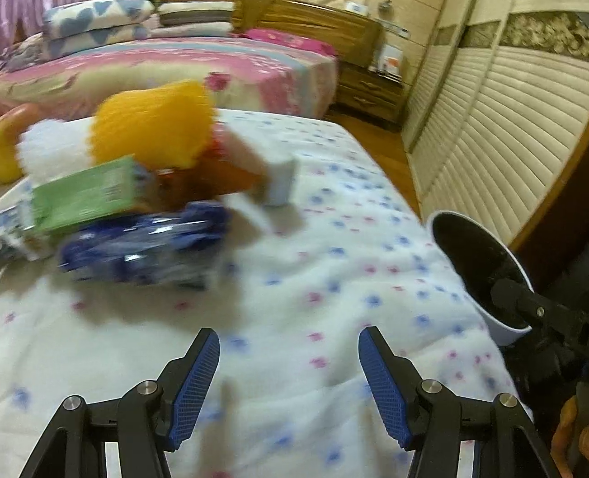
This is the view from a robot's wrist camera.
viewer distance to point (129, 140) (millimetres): 168
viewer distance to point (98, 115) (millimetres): 159
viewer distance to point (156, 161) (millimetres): 183
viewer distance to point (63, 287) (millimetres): 150
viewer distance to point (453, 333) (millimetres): 198
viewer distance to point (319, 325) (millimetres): 183
